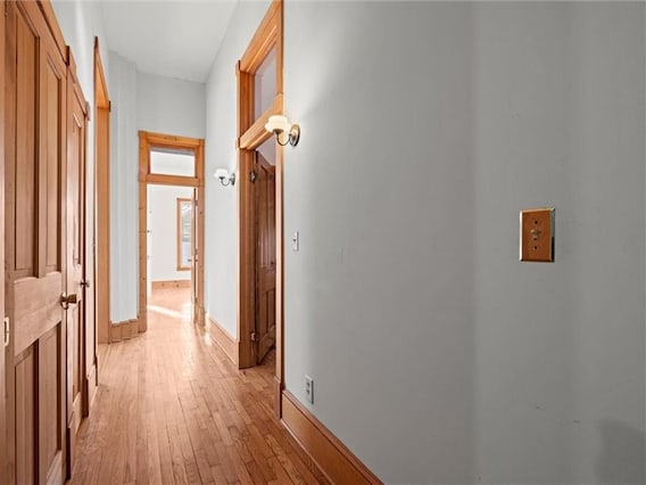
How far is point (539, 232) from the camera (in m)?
0.81
